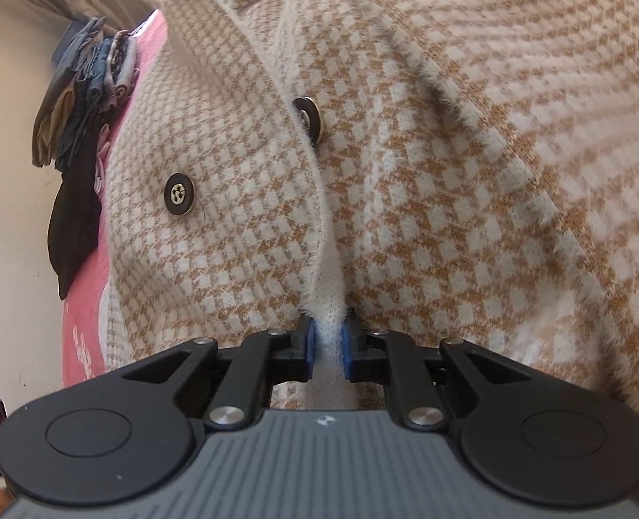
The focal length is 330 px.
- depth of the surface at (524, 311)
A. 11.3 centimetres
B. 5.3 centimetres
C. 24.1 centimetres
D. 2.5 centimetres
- A
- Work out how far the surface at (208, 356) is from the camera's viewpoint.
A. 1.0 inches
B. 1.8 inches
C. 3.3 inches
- C
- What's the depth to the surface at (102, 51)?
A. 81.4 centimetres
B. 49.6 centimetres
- B
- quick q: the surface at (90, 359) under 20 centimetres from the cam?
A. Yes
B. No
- B
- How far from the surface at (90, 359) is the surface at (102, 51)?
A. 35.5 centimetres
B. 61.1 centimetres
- B
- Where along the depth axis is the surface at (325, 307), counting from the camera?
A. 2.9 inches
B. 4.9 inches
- B
